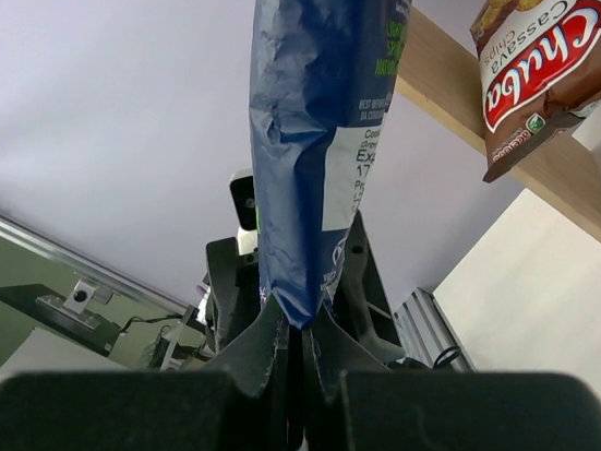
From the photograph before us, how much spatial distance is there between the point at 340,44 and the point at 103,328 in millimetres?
860

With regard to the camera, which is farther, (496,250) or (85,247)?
(85,247)

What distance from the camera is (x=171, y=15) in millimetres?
664

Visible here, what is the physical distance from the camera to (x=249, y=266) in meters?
0.267

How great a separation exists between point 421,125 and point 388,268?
285 mm

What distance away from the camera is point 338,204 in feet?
0.327

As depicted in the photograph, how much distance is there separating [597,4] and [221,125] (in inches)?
21.06

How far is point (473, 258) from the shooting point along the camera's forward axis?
77.8cm

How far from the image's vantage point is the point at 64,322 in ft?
2.377

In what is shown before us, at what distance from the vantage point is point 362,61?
0.286 feet

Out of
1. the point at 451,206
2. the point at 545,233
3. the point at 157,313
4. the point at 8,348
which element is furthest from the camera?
the point at 8,348

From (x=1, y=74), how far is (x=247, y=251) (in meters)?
0.662

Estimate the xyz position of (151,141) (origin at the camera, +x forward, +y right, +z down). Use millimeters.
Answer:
(739, -258, -145)

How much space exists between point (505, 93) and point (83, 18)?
61.7 centimetres

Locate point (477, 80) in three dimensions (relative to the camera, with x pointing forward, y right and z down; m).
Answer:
(0.554, 0.229, -0.188)

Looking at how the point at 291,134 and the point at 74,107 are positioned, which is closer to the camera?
the point at 291,134

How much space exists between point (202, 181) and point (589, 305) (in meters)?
0.618

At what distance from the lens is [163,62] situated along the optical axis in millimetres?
690

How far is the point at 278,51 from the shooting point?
88 mm

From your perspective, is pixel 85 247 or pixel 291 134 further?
pixel 85 247

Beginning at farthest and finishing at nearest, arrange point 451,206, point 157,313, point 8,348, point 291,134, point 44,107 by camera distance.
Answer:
point 8,348 → point 157,313 → point 451,206 → point 44,107 → point 291,134

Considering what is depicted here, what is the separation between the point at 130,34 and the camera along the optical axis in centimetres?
67.2

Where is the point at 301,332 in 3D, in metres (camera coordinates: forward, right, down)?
(0.100, 0.000, 0.025)
